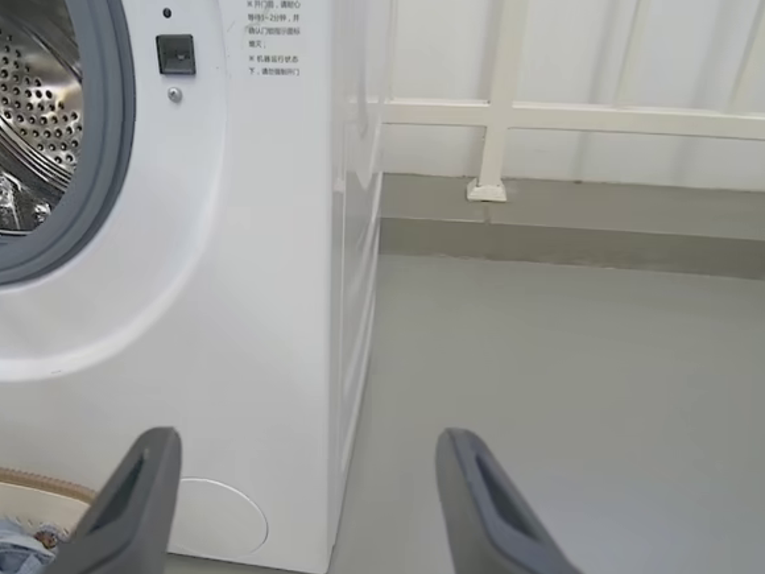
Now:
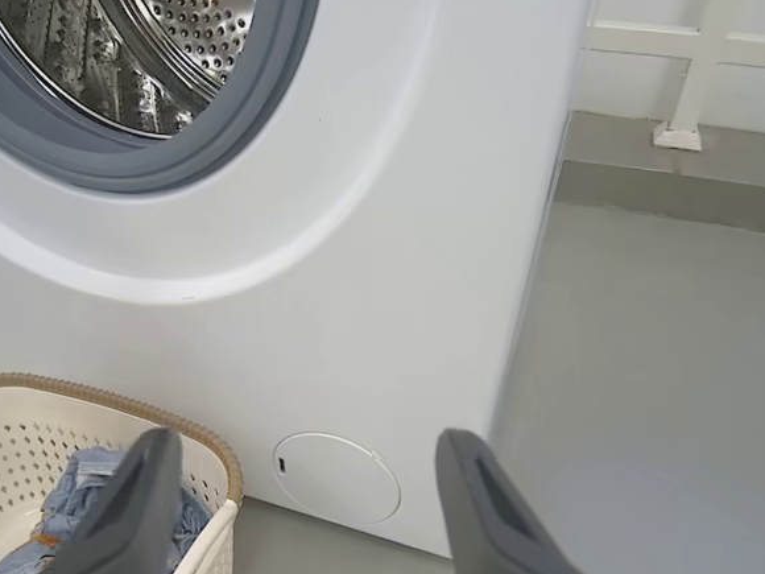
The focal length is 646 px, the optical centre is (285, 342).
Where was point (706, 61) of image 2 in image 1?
[498, 127]
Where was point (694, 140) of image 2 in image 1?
[499, 193]
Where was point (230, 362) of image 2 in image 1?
[99, 425]
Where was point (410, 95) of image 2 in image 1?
[215, 194]
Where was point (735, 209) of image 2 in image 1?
[541, 246]
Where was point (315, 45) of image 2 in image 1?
[137, 158]
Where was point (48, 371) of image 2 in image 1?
out of view
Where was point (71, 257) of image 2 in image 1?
out of view
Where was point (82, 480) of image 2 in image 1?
out of view
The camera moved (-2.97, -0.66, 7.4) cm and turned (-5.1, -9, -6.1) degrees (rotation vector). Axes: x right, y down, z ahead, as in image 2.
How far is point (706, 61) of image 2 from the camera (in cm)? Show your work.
In image 1: (498, 127)
Lens distortion: too large to triangulate
Estimated depth ≈ 86.1 cm
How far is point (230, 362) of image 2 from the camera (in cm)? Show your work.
In image 1: (99, 425)
Lens distortion: small
Corrected for the turn = (99, 425) rotated by (5.1, 9, 6.1) degrees = (201, 351)
Parallax in x = 201 − 230 = -29 px
Pixels from centre = 201 − 285 = -84 px
Depth = (focal length × move right − pixels from centre × move ahead) / parallax = (646 × (-2.97) − (-84) × 7.4) / (-29) = (-1918.62 − (-621.6)) / (-29) = -1297.02 / (-29) = 44.7 cm
